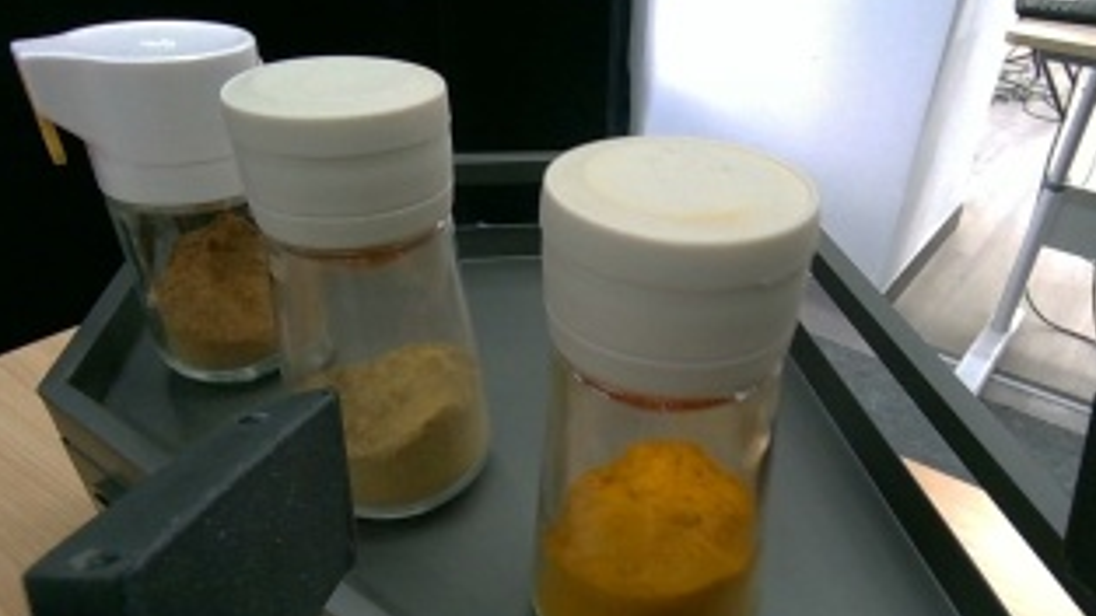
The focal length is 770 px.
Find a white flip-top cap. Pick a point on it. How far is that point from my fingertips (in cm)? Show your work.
Where the fingertips would meet: pixel (700, 420), depth ~ 11.2 cm
White flip-top cap: pixel (681, 215), depth ~ 13.2 cm
Forward = object depth - fingertip depth = 13.2 - 11.2 = 2.0 cm
Right of the fingertips ~ -0.2 cm
Down from the fingertips ~ -3.4 cm
Distance = sqrt(forward**2 + right**2 + down**2) = sqrt(2.0**2 + (-0.2)**2 + (-3.4)**2) = 3.9 cm
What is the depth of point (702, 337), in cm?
13.3
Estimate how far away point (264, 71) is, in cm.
18.5
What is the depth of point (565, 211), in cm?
13.2
